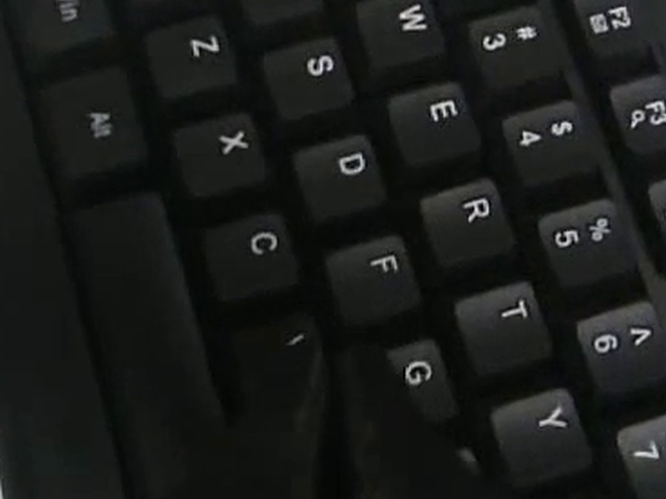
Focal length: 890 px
The fingertips would come level with the keyboard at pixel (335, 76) after a forward move of 58mm.
The alignment correction needed for the keyboard in the gripper's own frame is 2mm to the right and 40mm up.
